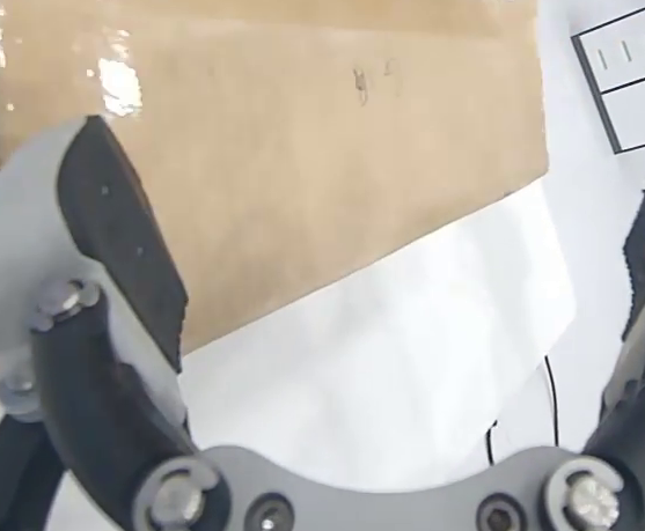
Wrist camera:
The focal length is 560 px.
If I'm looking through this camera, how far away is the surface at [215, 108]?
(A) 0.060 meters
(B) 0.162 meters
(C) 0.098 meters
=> (B) 0.162 meters
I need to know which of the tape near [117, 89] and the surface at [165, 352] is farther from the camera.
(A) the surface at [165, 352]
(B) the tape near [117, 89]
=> (B) the tape near [117, 89]
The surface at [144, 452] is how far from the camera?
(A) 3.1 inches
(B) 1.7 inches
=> (A) 3.1 inches
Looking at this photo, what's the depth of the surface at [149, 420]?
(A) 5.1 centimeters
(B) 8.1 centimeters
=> (B) 8.1 centimeters
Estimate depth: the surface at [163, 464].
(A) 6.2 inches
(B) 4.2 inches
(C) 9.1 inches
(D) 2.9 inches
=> (D) 2.9 inches
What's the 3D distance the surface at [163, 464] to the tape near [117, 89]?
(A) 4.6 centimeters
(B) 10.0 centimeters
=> (B) 10.0 centimeters
